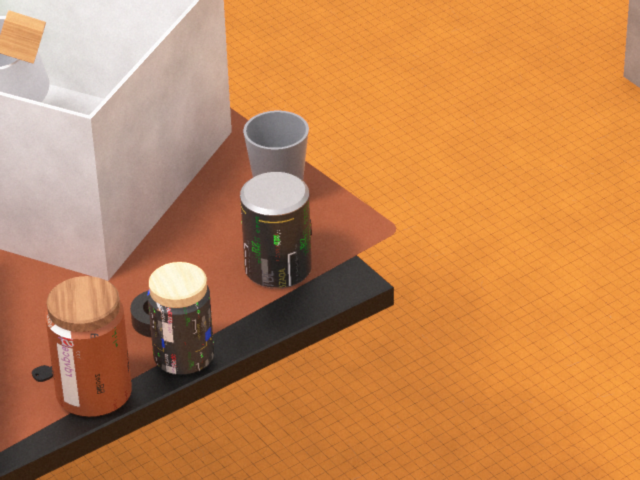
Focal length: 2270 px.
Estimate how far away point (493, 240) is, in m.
3.483
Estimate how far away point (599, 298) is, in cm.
337.2
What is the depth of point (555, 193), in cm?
357.1
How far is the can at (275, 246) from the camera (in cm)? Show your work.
Real span ≈ 12.7 cm
Edges: (273, 172), (277, 288)
Apparent span = √((277 − 273)² + (288 − 172)²) = 116 px
Distance from the camera = focal length × real span ÷ apparent span = 2270 × 12.7 ÷ 116 = 248.5 cm
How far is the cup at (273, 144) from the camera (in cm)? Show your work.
Real span ≈ 6.7 cm
Edges: (246, 143), (306, 146)
Apparent span = √((306 − 246)² + (146 − 143)²) = 60 px
Distance from the camera = focal length × real span ÷ apparent span = 2270 × 6.7 ÷ 60 = 253.5 cm
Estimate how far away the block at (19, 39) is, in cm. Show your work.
Real span ≈ 4.8 cm
Edges: (14, 57), (27, 16)
Apparent span = √((27 − 14)² + (57 − 16)²) = 43 px
Distance from the camera = focal length × real span ÷ apparent span = 2270 × 4.8 ÷ 43 = 253.4 cm
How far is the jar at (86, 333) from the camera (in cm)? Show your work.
Real span ≈ 14.4 cm
Edges: (80, 277), (95, 415)
Apparent span = √((95 − 80)² + (415 − 277)²) = 139 px
Distance from the camera = focal length × real span ÷ apparent span = 2270 × 14.4 ÷ 139 = 235.2 cm
